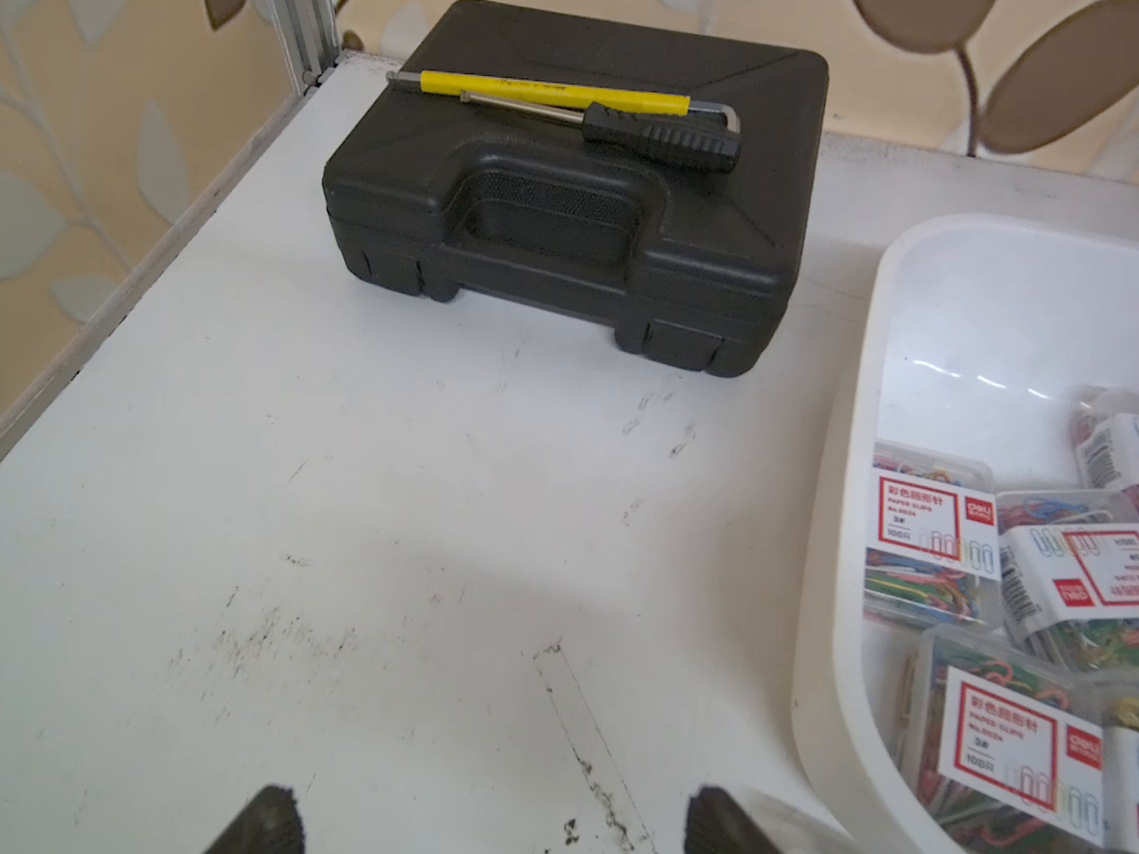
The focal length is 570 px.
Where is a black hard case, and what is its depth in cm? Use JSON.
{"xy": [471, 196], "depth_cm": 28.9}
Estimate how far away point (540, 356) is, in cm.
30.4
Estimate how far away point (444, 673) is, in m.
0.229
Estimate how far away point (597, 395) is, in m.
0.291
